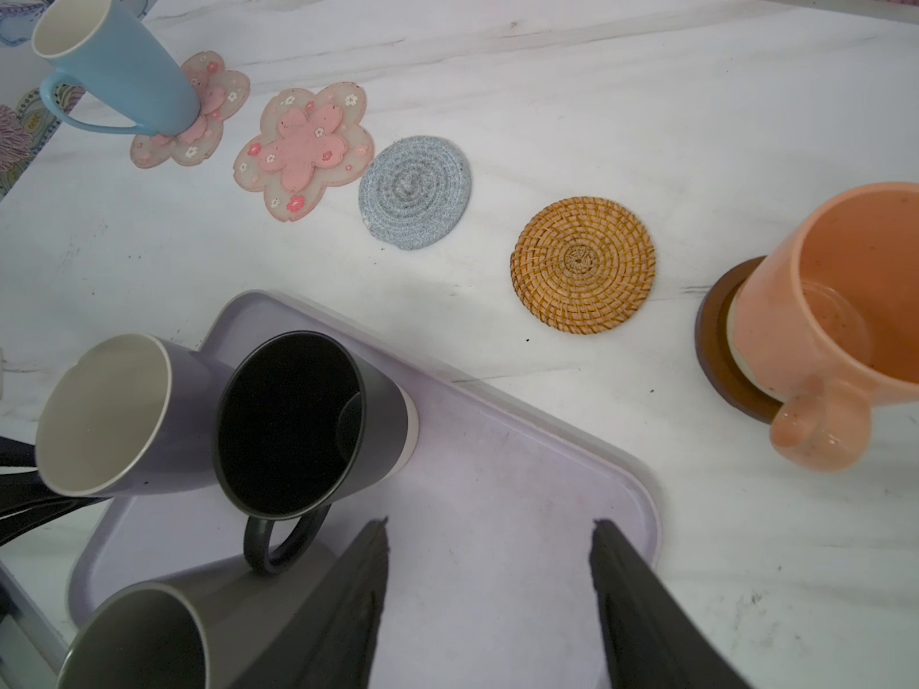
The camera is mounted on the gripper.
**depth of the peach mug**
21.5 cm

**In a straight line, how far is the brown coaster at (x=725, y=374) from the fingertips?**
22.2 cm

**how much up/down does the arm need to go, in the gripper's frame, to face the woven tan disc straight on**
up by 0.3 cm

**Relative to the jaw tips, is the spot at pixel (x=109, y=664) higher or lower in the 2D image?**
lower

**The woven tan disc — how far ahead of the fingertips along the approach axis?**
23.0 cm

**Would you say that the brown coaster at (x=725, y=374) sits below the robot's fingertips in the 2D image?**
no

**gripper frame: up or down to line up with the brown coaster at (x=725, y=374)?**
down

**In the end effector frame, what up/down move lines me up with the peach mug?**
up by 0.2 cm

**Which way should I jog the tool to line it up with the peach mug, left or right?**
right

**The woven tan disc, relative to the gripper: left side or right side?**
right

